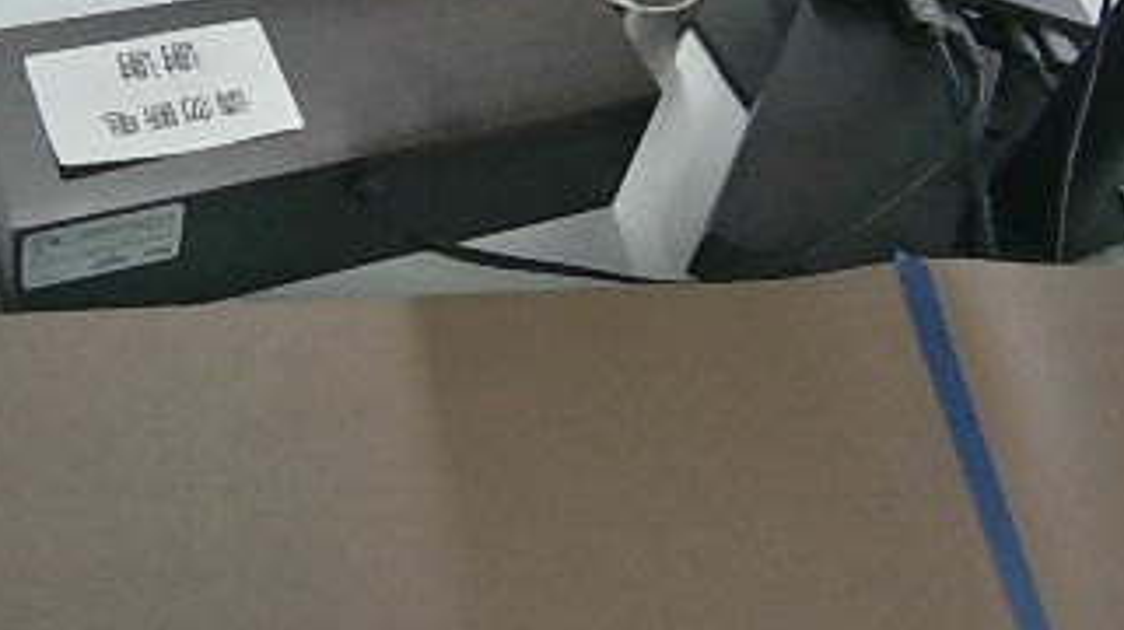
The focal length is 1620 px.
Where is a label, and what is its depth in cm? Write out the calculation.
Pixel: (169, 106)
Edges: (41, 115), (287, 74)
Size in pixels = √((287 - 41)² + (115 - 74)²) = 249 px
Real size ≈ 8.0 cm
Distance from the camera = focal length · real size / size in pixels = 1620 · 8.0 / 249 = 52.0 cm
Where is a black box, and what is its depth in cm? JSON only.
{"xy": [414, 141], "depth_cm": 53.3}
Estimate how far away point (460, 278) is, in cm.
58.4
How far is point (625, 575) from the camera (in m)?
0.412
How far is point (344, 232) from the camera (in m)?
0.554
